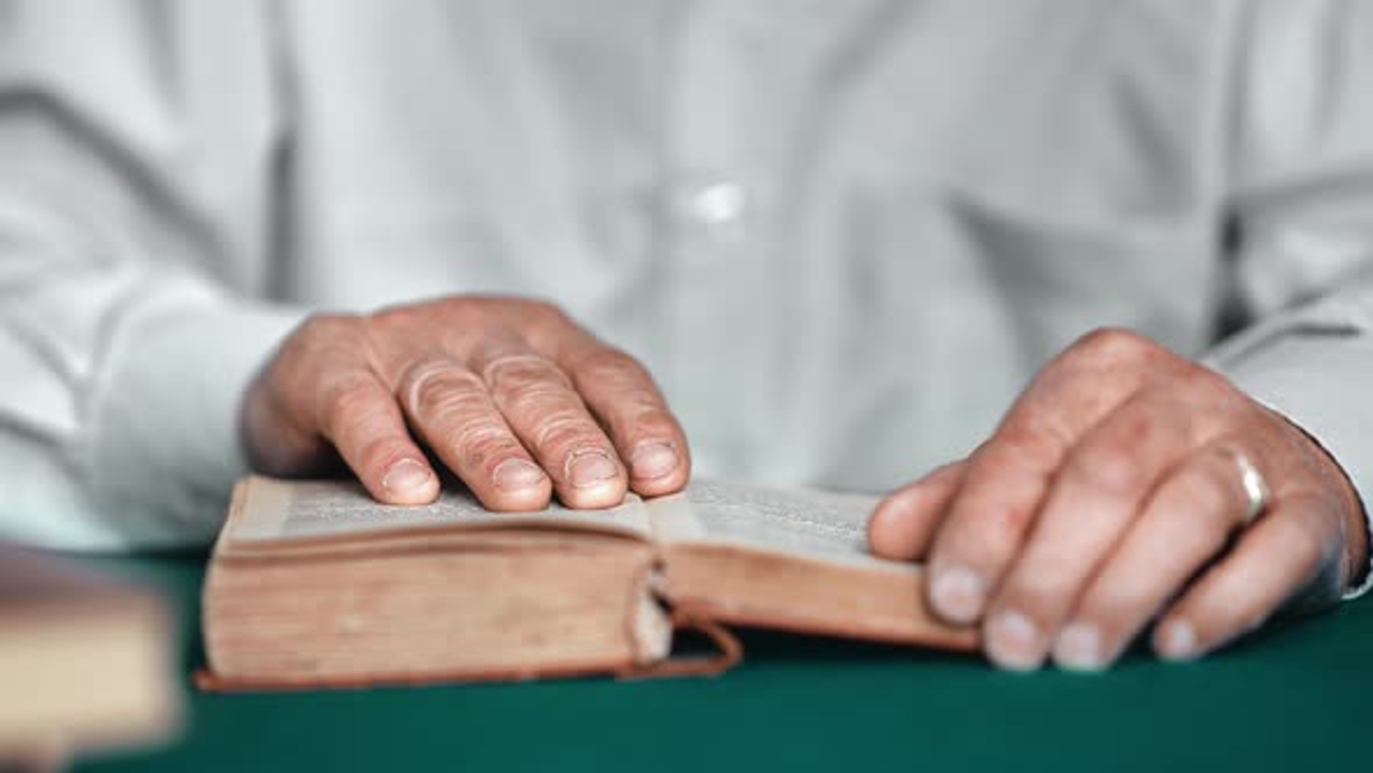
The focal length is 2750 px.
1. I need to know which of pixel (101,485) and the book page at (371,515) is farther from the camera.
pixel (101,485)
2. what is distance of pixel (224,366) to the camera
Round it.
around 106 centimeters
3. So how far away from us is the hardcover book at (536,583) in this picture? Round it.
around 77 centimeters
4. Find the real distance, not the image one, between the hardcover book at (536,583) and pixel (1274,266). Round it.
around 53 centimeters
5. What distance separates pixel (1274,266) from the camera? Round it.
around 119 centimeters
